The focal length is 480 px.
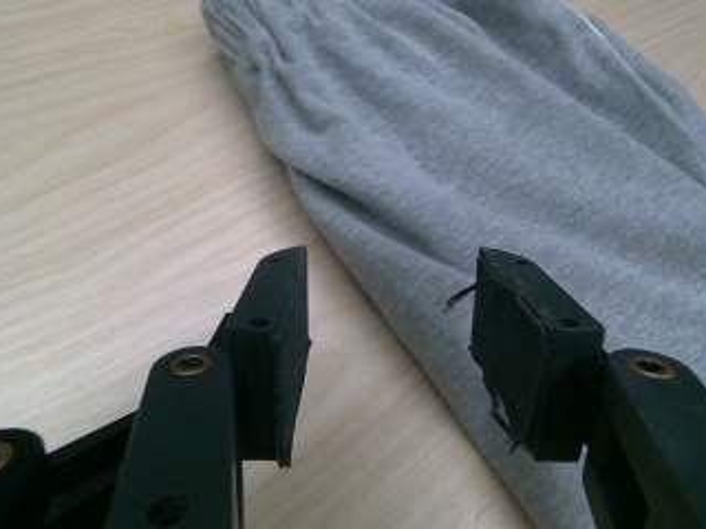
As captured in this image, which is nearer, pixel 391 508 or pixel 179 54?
pixel 391 508

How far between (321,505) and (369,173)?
109 mm

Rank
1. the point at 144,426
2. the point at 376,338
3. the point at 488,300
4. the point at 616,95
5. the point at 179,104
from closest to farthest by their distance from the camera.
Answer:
the point at 144,426 → the point at 488,300 → the point at 376,338 → the point at 179,104 → the point at 616,95

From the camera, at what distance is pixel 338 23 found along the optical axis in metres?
0.22

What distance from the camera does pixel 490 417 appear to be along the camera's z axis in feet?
0.43

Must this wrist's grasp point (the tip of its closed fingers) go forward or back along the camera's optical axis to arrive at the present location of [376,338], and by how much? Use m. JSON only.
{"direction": "forward", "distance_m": 0.046}

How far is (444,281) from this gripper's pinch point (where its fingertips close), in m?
0.04

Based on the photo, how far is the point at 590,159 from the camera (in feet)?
0.68

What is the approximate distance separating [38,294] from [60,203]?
0.04 meters

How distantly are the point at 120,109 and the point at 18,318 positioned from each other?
0.315 ft

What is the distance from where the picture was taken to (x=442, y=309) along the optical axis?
0.467 feet

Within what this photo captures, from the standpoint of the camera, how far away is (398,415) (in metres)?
0.15

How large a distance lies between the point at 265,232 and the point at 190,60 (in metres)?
0.10

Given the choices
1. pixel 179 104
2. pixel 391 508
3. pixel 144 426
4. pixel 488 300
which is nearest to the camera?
pixel 144 426

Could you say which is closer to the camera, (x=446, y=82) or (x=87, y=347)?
(x=87, y=347)

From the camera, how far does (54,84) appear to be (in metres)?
0.20

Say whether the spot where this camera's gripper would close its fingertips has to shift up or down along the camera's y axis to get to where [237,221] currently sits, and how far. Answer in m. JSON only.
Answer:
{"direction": "up", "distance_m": 0.023}

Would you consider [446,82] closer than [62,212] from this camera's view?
No

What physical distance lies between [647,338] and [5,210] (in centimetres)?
22.9

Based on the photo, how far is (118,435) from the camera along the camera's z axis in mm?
68

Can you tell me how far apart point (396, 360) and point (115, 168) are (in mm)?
126

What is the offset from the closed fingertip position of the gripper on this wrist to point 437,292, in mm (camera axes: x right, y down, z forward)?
(16, 1, 32)

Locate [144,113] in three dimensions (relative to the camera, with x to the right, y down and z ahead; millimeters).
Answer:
(-86, -62, 197)

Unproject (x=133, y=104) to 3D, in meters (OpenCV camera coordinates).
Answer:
(-0.092, -0.067, 0.199)

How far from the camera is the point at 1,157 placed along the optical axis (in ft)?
0.57

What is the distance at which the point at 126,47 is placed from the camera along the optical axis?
0.22 metres

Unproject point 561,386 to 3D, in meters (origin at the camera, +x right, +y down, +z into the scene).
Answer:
(0.033, 0.020, 0.077)
